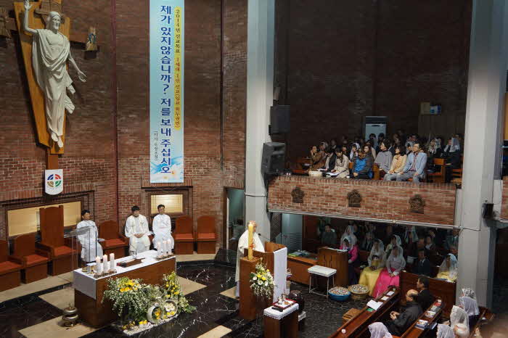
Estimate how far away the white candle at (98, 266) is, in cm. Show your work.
Opposite edges: (98, 256), (98, 275)
Physical size ≈ 36.1 cm
Apparent size = 275 - 256 = 19 px
Focal length ≈ 390 px
Depth = focal length * physical size / apparent size = 390 * 36.1 / 19 = 741.0 cm
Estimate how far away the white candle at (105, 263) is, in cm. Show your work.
Opposite edges: (105, 254), (105, 273)
Physical size ≈ 35.5 cm
Apparent size = 273 - 254 = 19 px
Depth = focal length * physical size / apparent size = 390 * 35.5 / 19 = 728.7 cm
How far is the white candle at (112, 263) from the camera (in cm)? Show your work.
Opposite edges: (112, 252), (112, 271)
Physical size ≈ 36.5 cm
Apparent size = 271 - 252 = 19 px
Depth = focal length * physical size / apparent size = 390 * 36.5 / 19 = 749.2 cm
